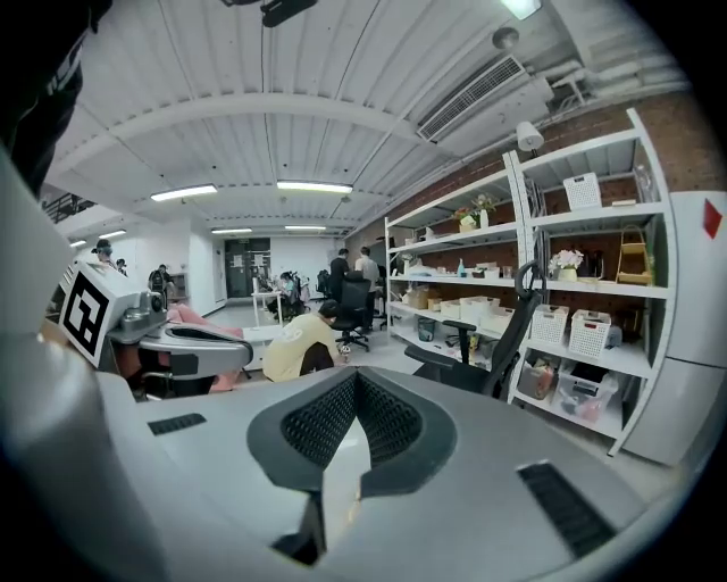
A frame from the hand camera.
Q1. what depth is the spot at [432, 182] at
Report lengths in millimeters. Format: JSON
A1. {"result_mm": 2454}

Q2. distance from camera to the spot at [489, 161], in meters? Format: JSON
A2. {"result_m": 1.533}

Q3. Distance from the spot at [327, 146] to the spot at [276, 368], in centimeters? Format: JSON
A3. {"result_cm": 274.8}

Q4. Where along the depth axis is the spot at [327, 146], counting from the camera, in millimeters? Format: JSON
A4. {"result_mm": 2010}

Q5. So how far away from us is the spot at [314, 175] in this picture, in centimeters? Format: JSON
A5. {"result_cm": 276.5}

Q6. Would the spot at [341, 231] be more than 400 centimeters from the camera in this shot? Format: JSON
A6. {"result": true}

